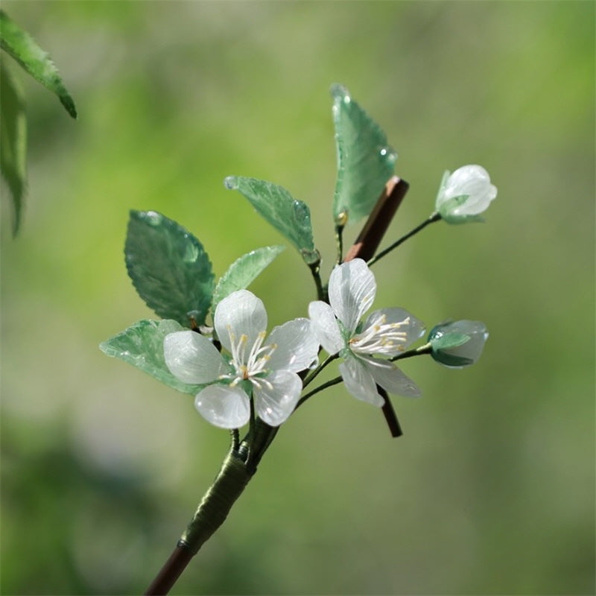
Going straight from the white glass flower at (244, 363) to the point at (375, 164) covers 57 mm.
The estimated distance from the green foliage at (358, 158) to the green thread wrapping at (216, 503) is 81 mm.
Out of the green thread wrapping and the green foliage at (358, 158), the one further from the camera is the green foliage.
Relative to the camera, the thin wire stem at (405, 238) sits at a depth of 243 mm.
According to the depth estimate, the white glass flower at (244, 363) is 225 mm from the camera.
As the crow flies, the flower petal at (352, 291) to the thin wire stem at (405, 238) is 21 mm.
